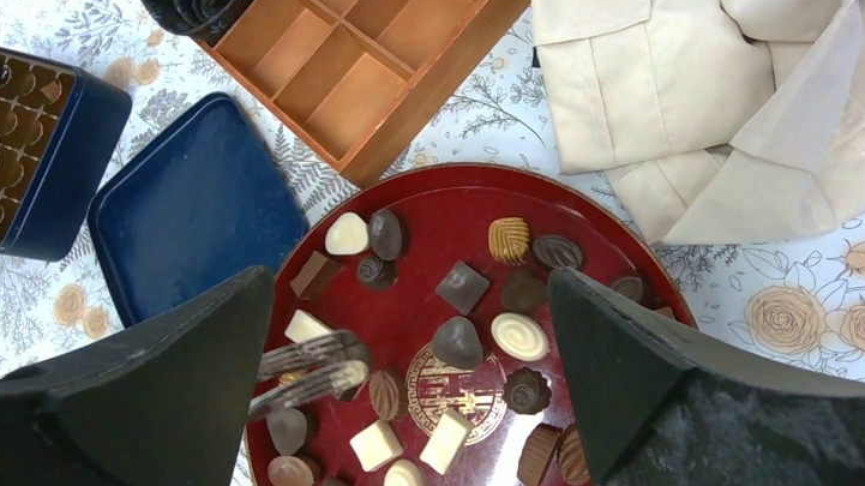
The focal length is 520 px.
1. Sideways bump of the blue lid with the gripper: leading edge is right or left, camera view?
left
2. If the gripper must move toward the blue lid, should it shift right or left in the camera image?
left
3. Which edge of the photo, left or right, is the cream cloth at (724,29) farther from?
left
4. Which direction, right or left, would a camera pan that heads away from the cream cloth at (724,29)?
left
